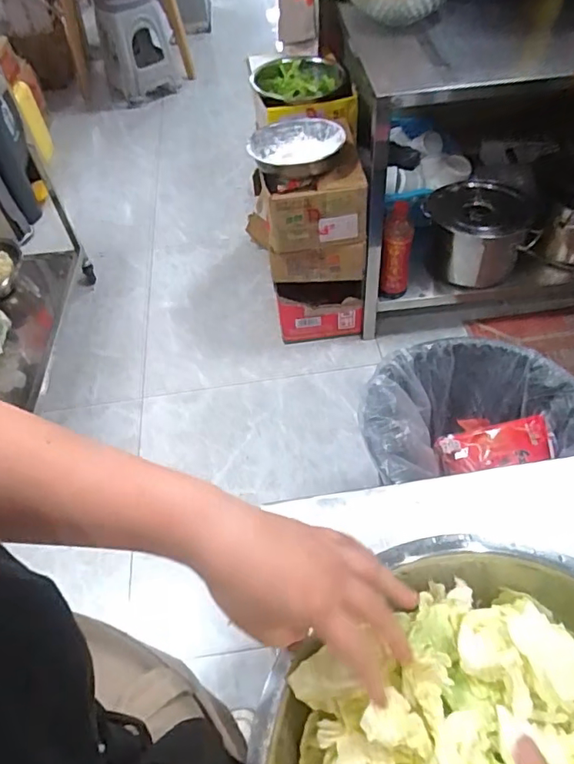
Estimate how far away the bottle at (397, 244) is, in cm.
162.1
